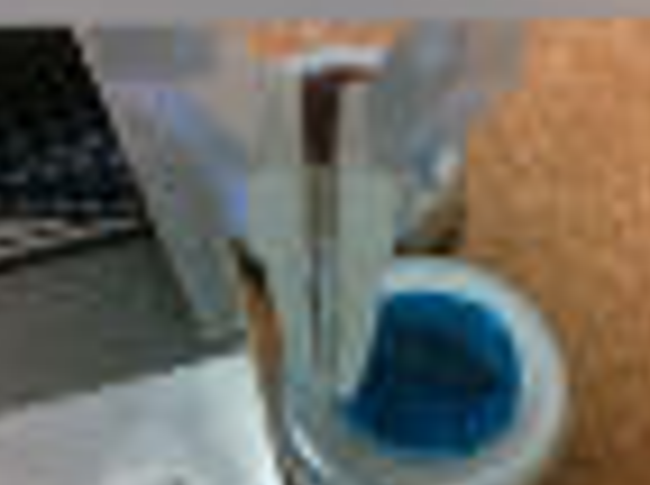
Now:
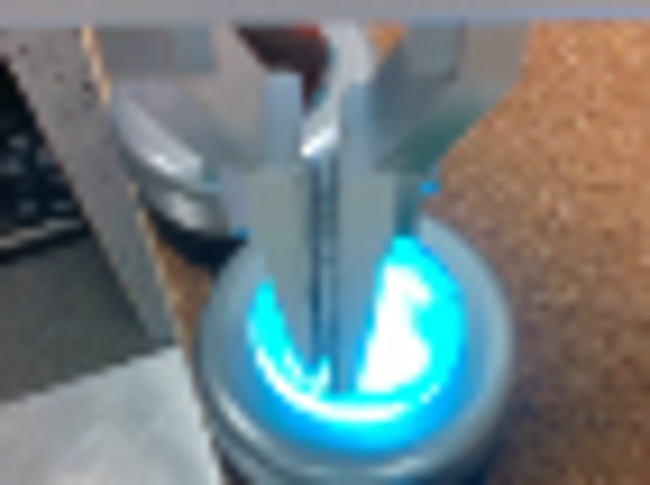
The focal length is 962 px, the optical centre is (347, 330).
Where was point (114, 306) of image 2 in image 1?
[170, 305]
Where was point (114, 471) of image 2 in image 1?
[166, 470]
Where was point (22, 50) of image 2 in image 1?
[105, 55]
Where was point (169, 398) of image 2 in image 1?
[223, 404]
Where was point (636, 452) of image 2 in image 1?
out of view
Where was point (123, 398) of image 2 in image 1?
[179, 400]
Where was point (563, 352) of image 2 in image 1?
[612, 408]
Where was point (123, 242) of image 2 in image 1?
[185, 244]
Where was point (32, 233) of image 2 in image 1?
[97, 228]
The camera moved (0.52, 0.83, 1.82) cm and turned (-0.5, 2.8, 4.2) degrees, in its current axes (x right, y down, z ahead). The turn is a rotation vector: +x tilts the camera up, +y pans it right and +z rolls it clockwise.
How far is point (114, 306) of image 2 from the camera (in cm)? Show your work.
Match in image 1: (170, 305)
Lens distortion: small
With the camera's turn undone = (170, 305) rotated by (0.5, -2.8, -4.2) degrees = (119, 311)
Disparity in x = 119 - 114 = 5 px, too small to triangulate
Depth by eye ≈ 165.8 cm
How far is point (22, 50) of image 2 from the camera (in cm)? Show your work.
Match in image 1: (105, 55)
Lens distortion: small
With the camera's turn undone = (105, 55) rotated by (0.5, -2.8, -4.2) degrees = (33, 62)
Disparity in y = 62 - 50 = 12 px
Pixels from centre = 62 - 330 = -268 px
Depth = (focal length · move down - pixels from centre · move ahead) / disparity = (962 · 0.83 - (-268) · 1.82) / 12 = (798.46 - (-487.76)) / 12 = 1286.22 / 12 = 107.2 cm
